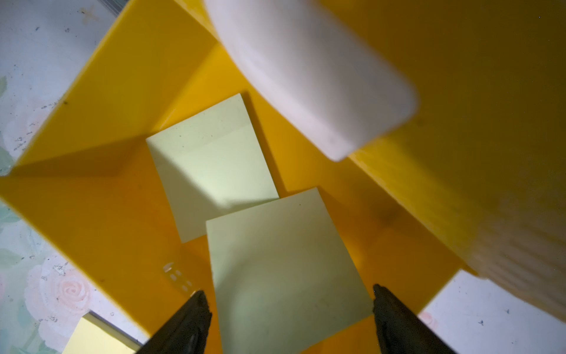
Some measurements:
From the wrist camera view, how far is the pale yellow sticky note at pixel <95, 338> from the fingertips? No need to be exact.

29 cm

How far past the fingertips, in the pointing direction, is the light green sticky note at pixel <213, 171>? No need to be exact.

8 cm

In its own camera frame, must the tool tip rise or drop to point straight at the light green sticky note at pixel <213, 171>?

up

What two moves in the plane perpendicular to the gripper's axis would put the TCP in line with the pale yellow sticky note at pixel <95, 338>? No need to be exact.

23 cm to the left, then 16 cm down

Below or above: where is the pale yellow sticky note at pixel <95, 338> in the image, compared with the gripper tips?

below

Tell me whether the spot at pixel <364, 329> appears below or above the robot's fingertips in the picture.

below

